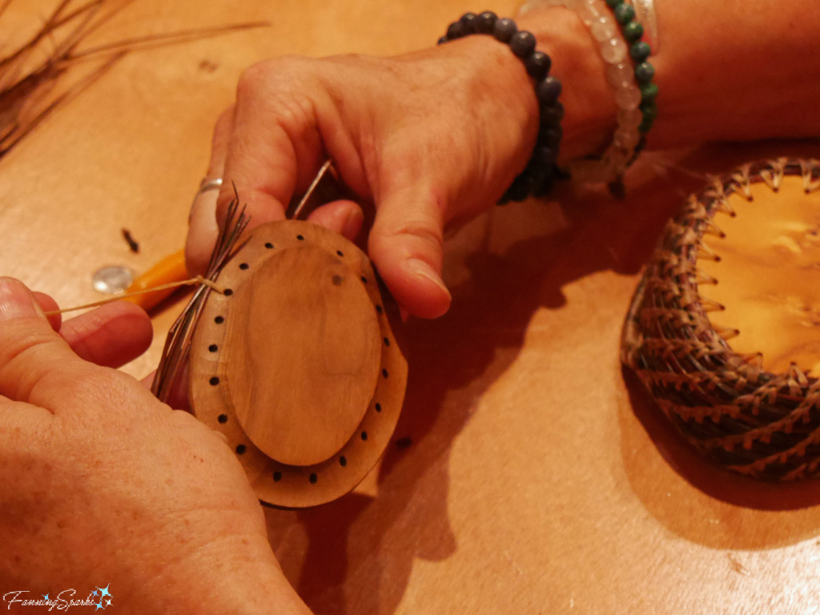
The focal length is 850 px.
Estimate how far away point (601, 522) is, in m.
0.278
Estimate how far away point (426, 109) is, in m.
0.293
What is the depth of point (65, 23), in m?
0.416
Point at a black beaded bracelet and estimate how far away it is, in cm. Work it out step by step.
Position in the image: (544, 93)
Opposite edges: (492, 12), (548, 191)
Size in pixels = √((548 − 492)² + (191 − 12)²) = 188 px
True size ≈ 7.0 cm
Distance = focal length × true size / size in pixels = 850 × 7.0 / 188 = 31.6 cm
